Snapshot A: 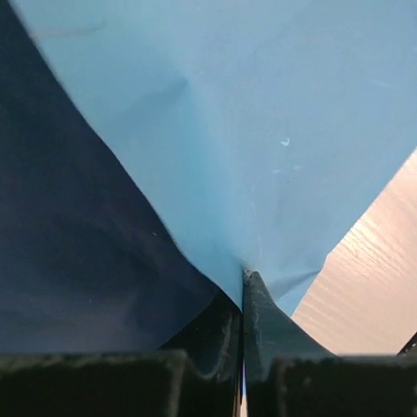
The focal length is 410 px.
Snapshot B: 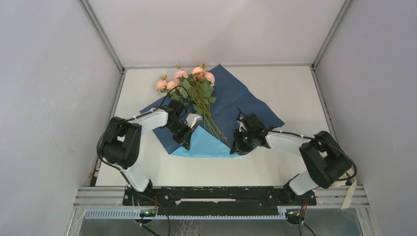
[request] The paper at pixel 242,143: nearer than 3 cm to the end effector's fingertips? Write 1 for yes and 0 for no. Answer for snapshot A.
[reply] 0
